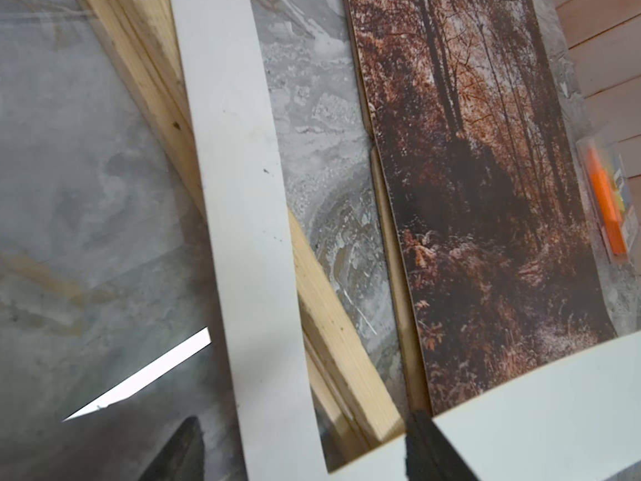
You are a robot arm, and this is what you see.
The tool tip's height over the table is 3.6 cm.
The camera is 11.8 cm above the table.
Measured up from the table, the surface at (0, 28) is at 0.0 cm.
